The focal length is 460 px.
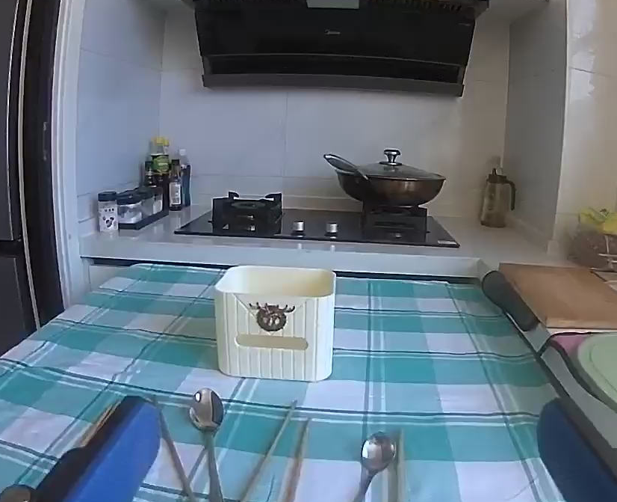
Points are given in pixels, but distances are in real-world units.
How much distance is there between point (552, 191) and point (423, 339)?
2.171 feet

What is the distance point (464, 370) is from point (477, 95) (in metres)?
1.188

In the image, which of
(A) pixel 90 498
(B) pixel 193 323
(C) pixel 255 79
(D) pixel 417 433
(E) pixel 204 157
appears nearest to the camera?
(A) pixel 90 498

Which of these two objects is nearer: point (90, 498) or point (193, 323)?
point (90, 498)

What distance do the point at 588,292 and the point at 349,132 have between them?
103.8cm

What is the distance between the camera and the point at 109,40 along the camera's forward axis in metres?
1.149

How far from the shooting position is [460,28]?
125.7 cm

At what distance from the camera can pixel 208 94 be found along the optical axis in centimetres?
157.8

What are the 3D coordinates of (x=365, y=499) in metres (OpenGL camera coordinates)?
(0.052, -0.239, -0.395)

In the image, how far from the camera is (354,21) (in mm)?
1295

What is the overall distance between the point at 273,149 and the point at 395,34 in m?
0.586

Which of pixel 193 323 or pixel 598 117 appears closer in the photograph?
pixel 193 323

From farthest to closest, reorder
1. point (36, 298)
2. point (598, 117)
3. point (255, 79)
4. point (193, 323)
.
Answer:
point (255, 79) > point (36, 298) > point (598, 117) > point (193, 323)

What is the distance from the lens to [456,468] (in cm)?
43.2

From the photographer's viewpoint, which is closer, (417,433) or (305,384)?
(417,433)

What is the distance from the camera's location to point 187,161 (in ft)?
5.371

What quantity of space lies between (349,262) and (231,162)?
0.755 m

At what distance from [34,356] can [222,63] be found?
114.0cm

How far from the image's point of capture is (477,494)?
388 millimetres

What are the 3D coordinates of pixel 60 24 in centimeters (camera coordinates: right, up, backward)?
(-63.5, 56.6, -93.1)

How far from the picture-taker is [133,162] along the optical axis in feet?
4.709

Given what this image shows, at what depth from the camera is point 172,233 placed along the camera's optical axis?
1207mm

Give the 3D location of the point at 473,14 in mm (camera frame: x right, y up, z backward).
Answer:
(486, 721, -1194)
